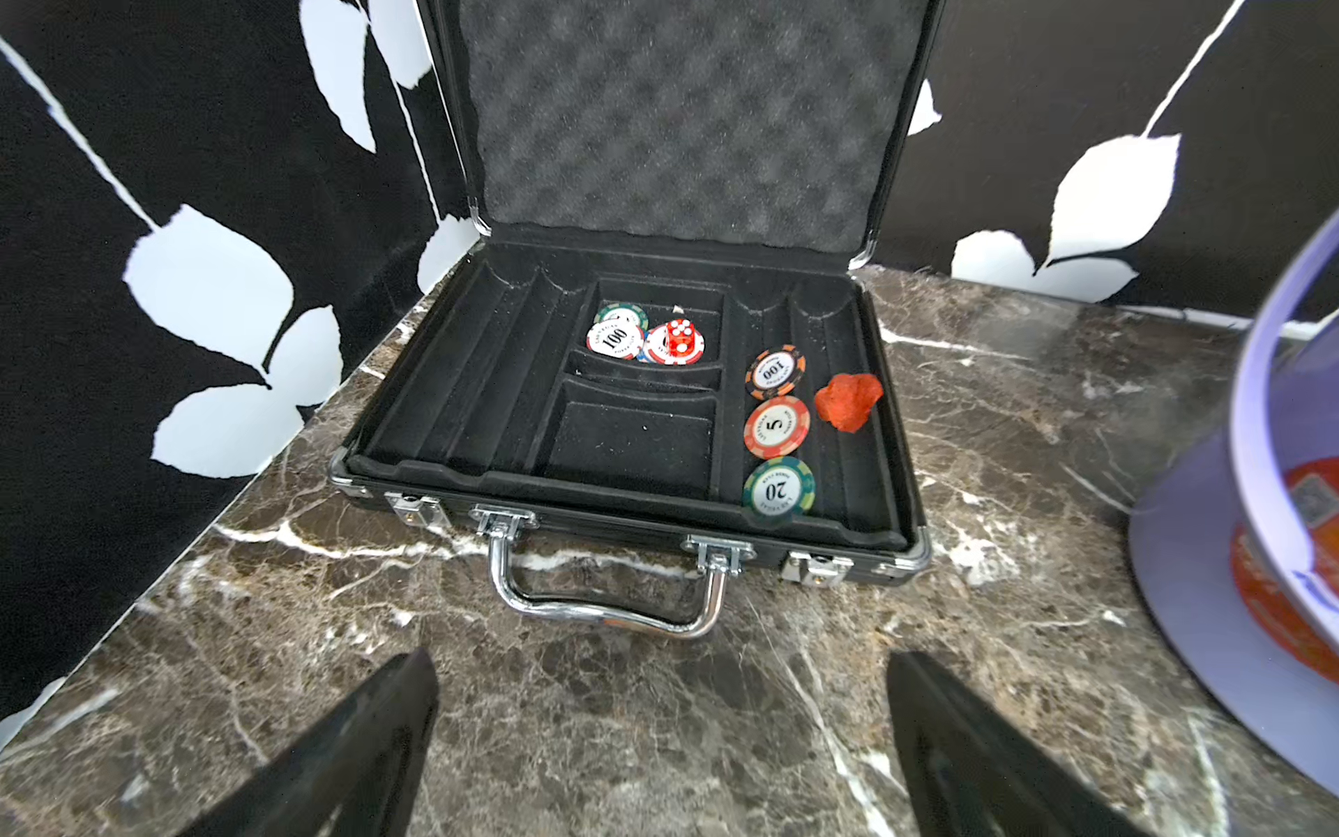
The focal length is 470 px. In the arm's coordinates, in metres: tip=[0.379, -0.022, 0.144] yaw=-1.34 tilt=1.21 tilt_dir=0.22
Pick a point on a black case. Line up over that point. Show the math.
Black case: at (699, 129)
Where the gripper would land: (650, 768)
Offset right in the image ≈ 0.029 m
Offset up in the image ≈ 0.311 m
Image right, in the arm's axes = (cos(yaw), sin(yaw)) = (cos(-1.34), sin(-1.34)) = (0.229, -0.973)
Image up, in the arm's axes = (-sin(yaw), cos(yaw)) = (0.973, 0.229)
Move = offset right × image right + offset up × image up = 0.029 × (0.229, -0.973) + 0.311 × (0.973, 0.229) = (0.309, 0.043) m
New position = tip + move = (0.379, -0.022) + (0.309, 0.043) = (0.688, 0.021) m
Length of the move = √(0.309² + 0.043²) = 0.312 m
Lined up before moving (within 0.02 m)? 0.312 ≥ 0.02, so no
